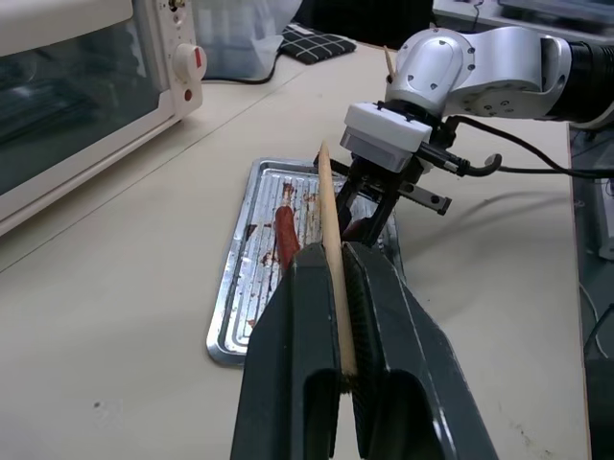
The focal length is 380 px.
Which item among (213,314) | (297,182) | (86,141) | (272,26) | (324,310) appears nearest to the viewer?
(324,310)

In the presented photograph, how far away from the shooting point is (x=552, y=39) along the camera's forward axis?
281 millimetres

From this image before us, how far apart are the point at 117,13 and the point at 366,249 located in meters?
0.283

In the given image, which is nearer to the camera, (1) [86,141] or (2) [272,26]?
(1) [86,141]

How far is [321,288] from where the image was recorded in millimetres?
74

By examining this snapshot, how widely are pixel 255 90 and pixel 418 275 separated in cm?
39.5

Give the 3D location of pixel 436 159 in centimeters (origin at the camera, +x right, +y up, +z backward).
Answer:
(8.9, 4.9, -26.0)

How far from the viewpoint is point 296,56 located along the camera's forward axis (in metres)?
0.691

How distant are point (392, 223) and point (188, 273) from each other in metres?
0.187

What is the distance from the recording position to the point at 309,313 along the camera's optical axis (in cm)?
6.7

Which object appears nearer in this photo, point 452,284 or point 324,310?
point 324,310

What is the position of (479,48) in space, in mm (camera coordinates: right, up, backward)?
(132, 140, -285)

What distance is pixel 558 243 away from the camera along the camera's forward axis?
1.200ft

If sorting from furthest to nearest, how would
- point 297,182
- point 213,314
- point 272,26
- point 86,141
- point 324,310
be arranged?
point 272,26, point 297,182, point 86,141, point 213,314, point 324,310

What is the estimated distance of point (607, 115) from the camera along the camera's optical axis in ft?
0.978

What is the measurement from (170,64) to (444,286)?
348 millimetres

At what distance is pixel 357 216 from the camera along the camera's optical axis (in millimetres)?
366

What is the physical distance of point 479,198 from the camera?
41.0cm

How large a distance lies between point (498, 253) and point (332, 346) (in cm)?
33.3

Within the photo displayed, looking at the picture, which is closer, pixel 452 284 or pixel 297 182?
pixel 452 284

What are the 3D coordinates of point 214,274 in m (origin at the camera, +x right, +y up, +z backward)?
(-0.070, -0.033, -0.291)

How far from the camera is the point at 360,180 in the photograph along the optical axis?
0.975 feet

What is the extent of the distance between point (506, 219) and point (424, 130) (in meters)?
0.195
